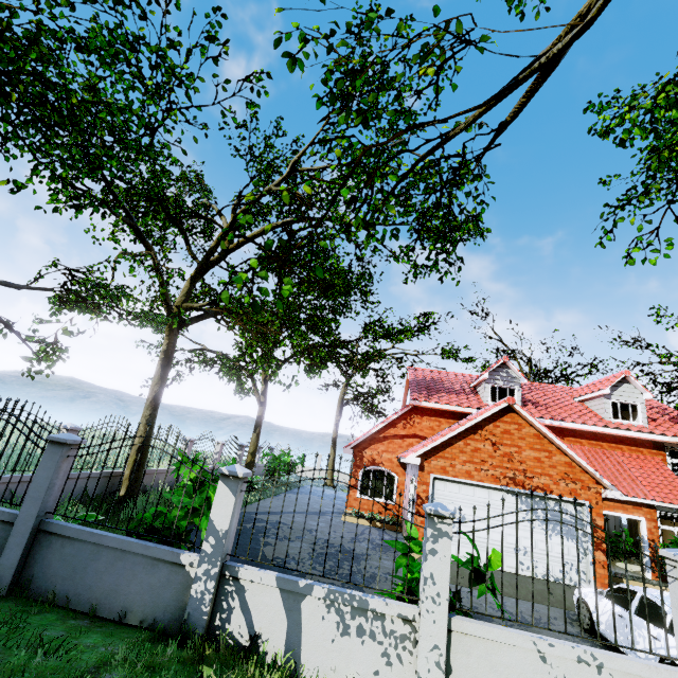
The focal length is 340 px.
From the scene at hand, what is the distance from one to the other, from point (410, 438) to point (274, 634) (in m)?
14.4

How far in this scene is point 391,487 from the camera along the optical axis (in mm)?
17656

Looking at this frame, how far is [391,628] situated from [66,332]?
702 centimetres

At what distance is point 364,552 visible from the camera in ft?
38.3

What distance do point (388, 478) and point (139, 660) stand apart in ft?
49.0

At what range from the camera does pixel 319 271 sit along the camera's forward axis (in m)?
3.42

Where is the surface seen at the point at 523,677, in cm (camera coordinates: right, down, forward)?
(238, 435, 436)

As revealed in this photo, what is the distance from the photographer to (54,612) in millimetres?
4996

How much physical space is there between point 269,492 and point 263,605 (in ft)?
54.0

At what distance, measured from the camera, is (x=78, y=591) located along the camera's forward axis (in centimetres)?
528

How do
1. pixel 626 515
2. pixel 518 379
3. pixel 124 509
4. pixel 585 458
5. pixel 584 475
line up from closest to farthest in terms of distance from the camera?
1. pixel 124 509
2. pixel 584 475
3. pixel 626 515
4. pixel 585 458
5. pixel 518 379

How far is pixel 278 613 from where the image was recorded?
4.89 metres

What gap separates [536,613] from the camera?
28.8 ft

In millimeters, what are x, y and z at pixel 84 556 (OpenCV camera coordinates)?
(-4090, 3494, 5441)

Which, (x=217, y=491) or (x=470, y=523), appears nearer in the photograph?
(x=217, y=491)

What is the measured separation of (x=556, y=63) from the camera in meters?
3.85

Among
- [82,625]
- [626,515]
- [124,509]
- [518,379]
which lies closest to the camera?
[82,625]

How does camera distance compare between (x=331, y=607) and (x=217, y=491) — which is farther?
(x=217, y=491)

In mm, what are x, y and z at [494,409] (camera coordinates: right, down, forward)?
(5662, 2570, 12367)

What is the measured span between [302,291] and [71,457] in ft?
34.8

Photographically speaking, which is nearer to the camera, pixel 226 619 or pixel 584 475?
pixel 226 619

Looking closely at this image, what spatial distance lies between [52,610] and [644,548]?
19.5 metres

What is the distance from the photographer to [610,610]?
7422mm
